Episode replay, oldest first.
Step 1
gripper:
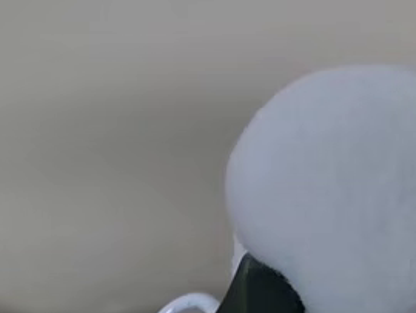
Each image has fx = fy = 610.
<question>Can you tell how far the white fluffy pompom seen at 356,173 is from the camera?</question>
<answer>3 inches</answer>
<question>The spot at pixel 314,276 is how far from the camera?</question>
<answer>3 inches</answer>
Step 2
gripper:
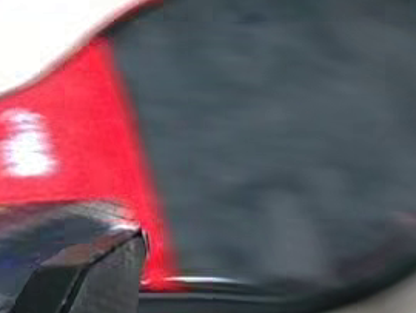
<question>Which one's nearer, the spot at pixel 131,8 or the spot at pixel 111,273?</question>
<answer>the spot at pixel 111,273</answer>
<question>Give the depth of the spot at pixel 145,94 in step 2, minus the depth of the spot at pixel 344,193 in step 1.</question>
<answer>8 inches</answer>
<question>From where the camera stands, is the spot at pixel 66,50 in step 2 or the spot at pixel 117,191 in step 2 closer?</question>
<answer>the spot at pixel 117,191 in step 2</answer>
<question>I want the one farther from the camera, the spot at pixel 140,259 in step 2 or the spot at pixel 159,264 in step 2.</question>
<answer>the spot at pixel 159,264 in step 2</answer>
